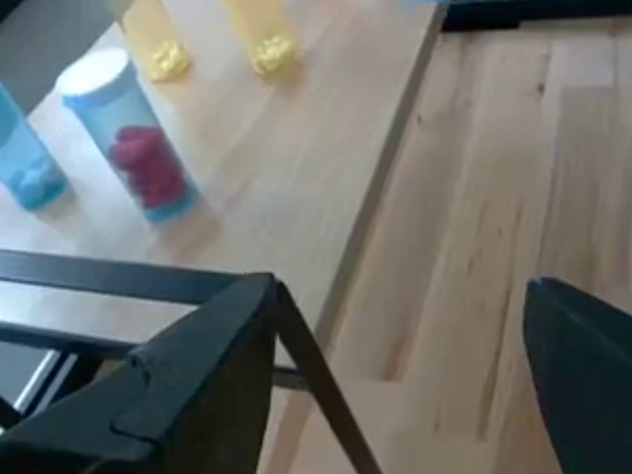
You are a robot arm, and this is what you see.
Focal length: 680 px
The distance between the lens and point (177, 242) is 25 centimeters.
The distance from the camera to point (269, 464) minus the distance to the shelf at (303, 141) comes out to 7 centimeters.
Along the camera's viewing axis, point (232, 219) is 25 centimeters out.
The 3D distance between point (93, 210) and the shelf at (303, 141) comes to 9 centimeters.
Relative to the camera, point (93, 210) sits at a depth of 27 centimeters.
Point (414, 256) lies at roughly 39 centimeters from the camera.
